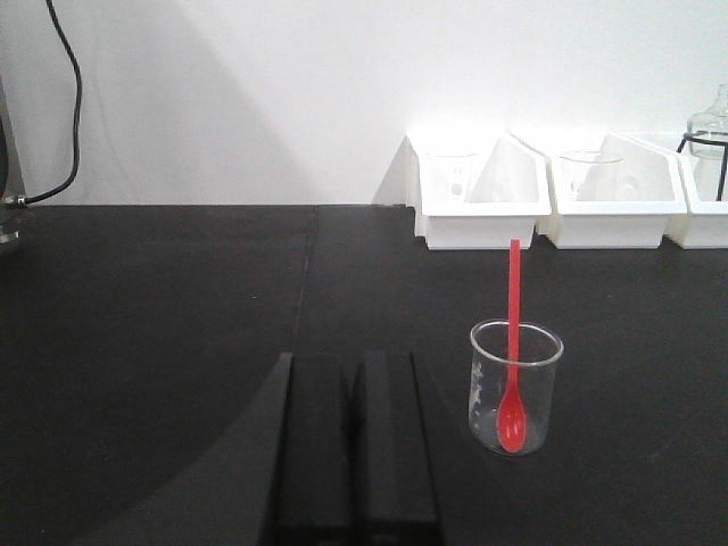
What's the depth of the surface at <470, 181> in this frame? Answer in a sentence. Along the camera's viewing axis, the surface at <470, 181> is 33.6 inches out.
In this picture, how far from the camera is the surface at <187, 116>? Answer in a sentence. In this image, the depth of the surface at <187, 116> is roughly 33.3 inches.
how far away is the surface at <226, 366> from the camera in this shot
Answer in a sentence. The z-distance from the camera to the surface at <226, 366> is 17.9 inches.
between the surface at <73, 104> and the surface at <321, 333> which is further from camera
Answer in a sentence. Of the surface at <73, 104> and the surface at <321, 333>, the one with the larger depth is the surface at <73, 104>.
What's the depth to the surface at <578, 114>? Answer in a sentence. The distance between the camera and the surface at <578, 114> comes out to 33.7 inches.
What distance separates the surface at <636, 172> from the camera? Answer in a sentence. Measured from the camera, the surface at <636, 172> is 29.5 inches away.
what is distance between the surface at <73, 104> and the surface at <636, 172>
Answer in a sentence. The vector from the surface at <73, 104> to the surface at <636, 172> has a length of 31.4 inches.
